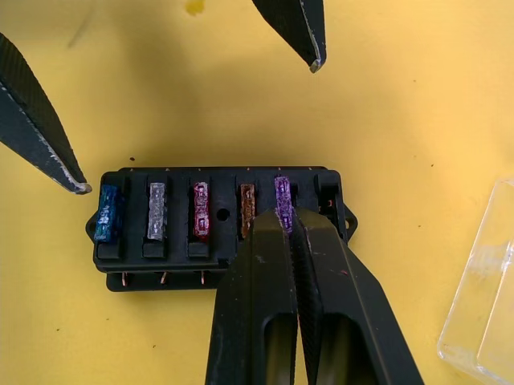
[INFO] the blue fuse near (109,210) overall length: 20 mm.
